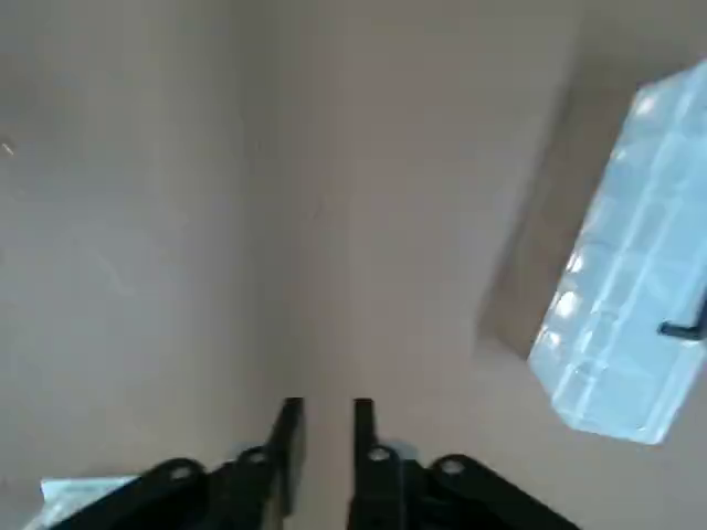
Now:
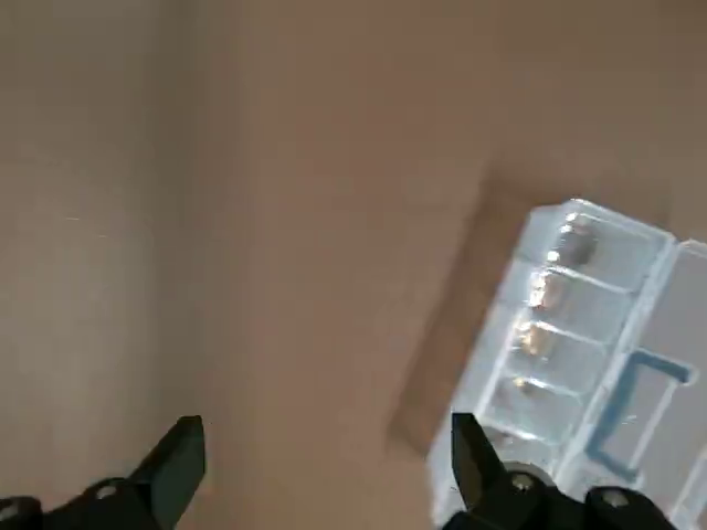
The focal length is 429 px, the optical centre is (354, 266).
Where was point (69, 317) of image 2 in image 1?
[145, 239]
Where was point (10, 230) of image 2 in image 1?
[75, 148]
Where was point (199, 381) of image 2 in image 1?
[285, 297]
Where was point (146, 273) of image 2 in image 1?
[223, 185]
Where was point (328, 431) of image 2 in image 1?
[422, 340]
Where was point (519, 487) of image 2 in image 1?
on the gripper
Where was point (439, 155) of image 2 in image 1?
[539, 27]
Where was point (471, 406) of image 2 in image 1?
[583, 298]
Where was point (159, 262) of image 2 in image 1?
[236, 171]
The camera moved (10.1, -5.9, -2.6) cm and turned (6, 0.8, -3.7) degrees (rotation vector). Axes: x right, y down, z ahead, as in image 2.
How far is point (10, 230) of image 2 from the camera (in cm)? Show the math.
In image 1: (75, 148)
Lens distortion: small
Corrected for the turn = (75, 148) rotated by (-6, -0.8, 3.7) degrees = (80, 177)
Disparity in x = 80 − 10 = 70 px
Pixels from centre = 80 − 354 = -274 px
Depth = (focal length × move right − pixels from centre × move ahead) ÷ disparity = (429 × 10.1 − (-274) × (-2.6)) ÷ 70 = (4332.9 − 712.4) ÷ 70 = 3620.5 ÷ 70 = 51.7 cm
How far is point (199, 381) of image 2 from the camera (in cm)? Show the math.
In image 1: (285, 297)
Lens distortion: small
Corrected for the turn = (285, 297) rotated by (-6, -0.8, 3.7) degrees = (275, 338)
Disparity in x = 275 − 199 = 76 px
Pixels from centre = 275 − 354 = -79 px
Depth = (focal length × move right − pixels from centre × move ahead) ÷ disparity = (429 × 10.1 − (-79) × (-2.6)) ÷ 76 = (4332.9 − 205.4) ÷ 76 = 4127.5 ÷ 76 = 54.3 cm
